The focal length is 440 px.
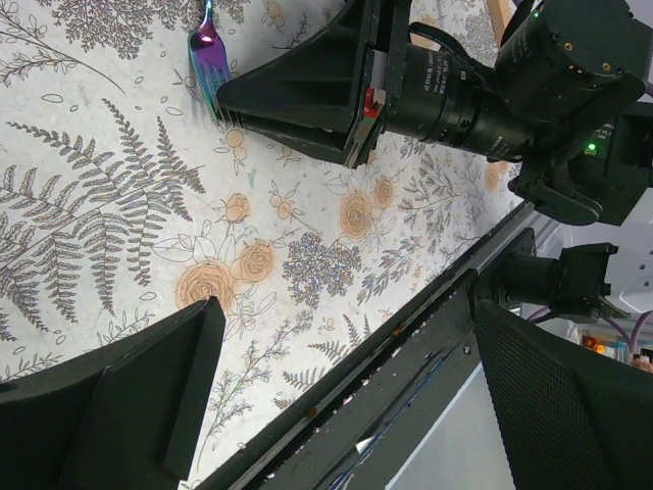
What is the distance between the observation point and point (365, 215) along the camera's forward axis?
1.243 feet

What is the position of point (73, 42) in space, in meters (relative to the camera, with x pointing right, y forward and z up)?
(-0.121, 0.218, 0.098)

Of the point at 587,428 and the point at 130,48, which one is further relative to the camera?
the point at 130,48

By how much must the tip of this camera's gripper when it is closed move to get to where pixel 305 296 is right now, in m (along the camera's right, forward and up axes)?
(-0.022, 0.188, -0.019)

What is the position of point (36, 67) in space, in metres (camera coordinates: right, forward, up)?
(-0.133, 0.209, 0.081)

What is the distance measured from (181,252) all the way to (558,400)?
224 mm

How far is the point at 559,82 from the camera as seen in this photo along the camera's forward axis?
21.6 cm

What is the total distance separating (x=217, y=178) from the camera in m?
0.28

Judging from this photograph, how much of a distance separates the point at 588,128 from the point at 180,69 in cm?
23.7

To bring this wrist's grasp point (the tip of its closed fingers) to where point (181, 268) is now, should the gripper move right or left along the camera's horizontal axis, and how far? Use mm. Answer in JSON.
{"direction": "left", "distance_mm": 92}

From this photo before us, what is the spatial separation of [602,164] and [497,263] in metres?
0.30

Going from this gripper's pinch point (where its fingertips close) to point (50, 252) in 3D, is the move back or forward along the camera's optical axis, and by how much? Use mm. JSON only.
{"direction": "forward", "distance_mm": 68}

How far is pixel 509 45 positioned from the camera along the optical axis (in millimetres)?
236

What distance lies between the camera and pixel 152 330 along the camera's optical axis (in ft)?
0.37

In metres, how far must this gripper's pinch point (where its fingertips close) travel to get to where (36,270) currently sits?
0.16

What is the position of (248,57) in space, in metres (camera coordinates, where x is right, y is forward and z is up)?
(-0.050, 0.286, 0.121)

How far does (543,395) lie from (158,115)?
0.770 ft

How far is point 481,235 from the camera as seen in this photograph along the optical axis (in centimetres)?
53.9

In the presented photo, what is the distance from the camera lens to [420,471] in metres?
0.47

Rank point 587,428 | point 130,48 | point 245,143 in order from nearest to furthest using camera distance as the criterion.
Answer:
point 587,428 < point 130,48 < point 245,143

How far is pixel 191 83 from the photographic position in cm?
26.1

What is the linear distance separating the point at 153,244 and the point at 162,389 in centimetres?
16.2

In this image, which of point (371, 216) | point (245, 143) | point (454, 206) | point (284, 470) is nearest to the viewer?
point (245, 143)

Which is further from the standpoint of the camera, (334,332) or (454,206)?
(454,206)

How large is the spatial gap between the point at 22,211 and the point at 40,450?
17.9cm

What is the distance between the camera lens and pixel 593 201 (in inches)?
11.01

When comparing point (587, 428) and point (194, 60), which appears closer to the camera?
point (587, 428)
